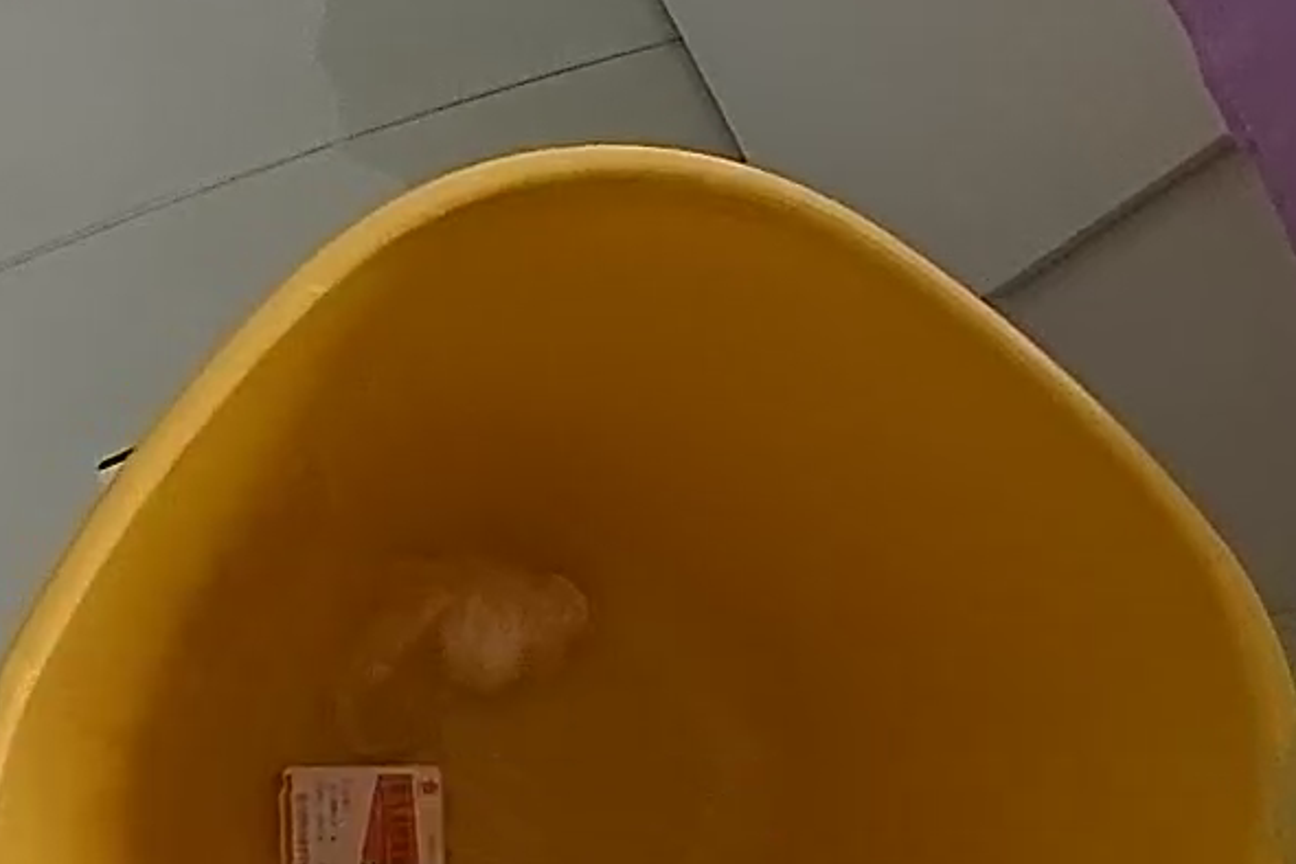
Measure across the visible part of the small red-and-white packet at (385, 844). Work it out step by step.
True size ≈ 5.0 cm
Edges: (281, 848), (443, 842)
Apparent size = √((443 − 281)² + (848 − 842)²) = 162 px
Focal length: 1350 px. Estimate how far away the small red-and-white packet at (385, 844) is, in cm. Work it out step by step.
Depth = focal length × true size ÷ apparent size = 1350 × 5.0 ÷ 162 = 41.7 cm
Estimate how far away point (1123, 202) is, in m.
0.402
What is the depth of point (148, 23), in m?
0.599
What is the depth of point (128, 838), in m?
0.300
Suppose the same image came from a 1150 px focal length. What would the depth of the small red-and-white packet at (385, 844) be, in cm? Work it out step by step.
Depth = focal length × true size ÷ apparent size = 1150 × 5.0 ÷ 162 = 35.5 cm
